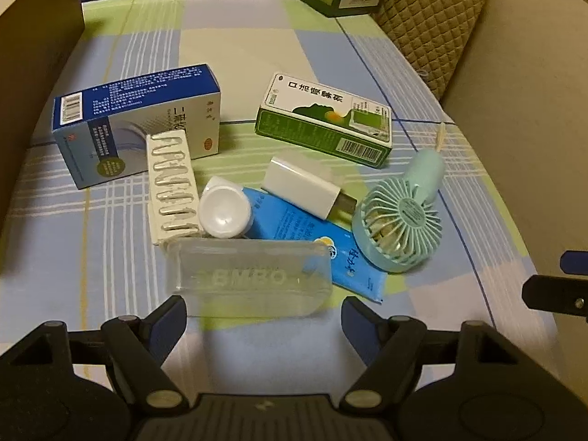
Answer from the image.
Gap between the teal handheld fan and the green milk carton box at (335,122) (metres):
0.018m
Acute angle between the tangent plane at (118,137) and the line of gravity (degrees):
3 degrees
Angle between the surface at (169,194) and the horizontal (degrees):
8 degrees
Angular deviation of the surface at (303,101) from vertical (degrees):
89 degrees
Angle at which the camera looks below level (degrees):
57 degrees
